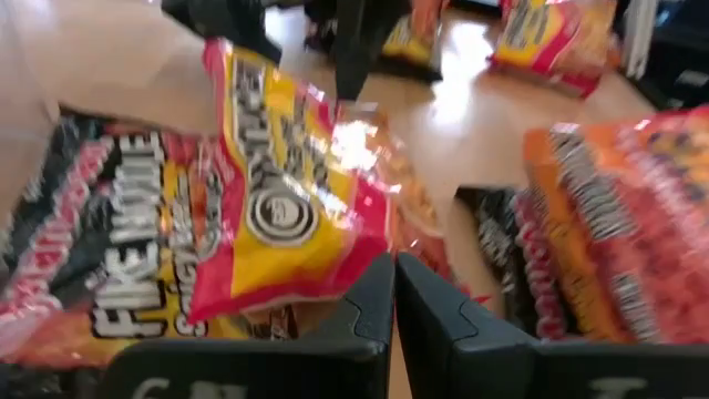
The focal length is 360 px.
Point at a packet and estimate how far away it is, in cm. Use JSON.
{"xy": [552, 49], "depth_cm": 35.8}
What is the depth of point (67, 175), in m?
0.152
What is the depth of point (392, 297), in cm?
7.8
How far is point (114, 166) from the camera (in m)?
0.155
